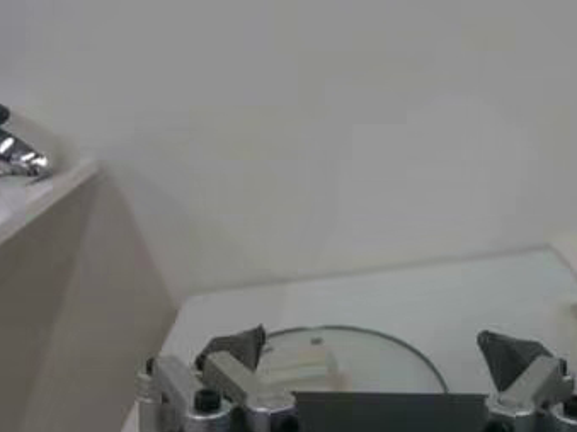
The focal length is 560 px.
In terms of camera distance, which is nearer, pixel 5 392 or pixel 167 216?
pixel 167 216

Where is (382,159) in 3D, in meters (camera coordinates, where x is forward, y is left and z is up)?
(0.683, -0.117, 0.070)

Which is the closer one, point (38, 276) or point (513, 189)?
point (513, 189)

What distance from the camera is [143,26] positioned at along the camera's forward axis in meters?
0.65

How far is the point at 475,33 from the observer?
24.15 inches

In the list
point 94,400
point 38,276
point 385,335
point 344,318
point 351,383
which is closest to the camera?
point 351,383

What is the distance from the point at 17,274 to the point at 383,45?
0.56 metres

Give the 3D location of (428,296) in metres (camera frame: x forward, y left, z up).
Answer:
(0.656, -0.168, -0.096)

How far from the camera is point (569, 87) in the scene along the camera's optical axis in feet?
2.05

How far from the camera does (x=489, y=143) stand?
0.66 metres

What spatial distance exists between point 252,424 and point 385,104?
553 mm

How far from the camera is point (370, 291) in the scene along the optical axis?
69.4cm

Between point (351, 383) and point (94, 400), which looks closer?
point (351, 383)

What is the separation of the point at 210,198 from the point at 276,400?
581mm

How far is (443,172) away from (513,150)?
90mm

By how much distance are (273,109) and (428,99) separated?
0.18m

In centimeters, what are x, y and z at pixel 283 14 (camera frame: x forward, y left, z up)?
(63.0, 0.4, 22.7)

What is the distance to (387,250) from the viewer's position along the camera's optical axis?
72.9 cm

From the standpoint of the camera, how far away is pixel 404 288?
26.85 inches

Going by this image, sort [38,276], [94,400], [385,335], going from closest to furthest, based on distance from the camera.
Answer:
[385,335] < [38,276] < [94,400]

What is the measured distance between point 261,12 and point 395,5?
15.1 centimetres

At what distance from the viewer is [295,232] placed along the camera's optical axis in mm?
731

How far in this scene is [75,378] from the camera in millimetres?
844
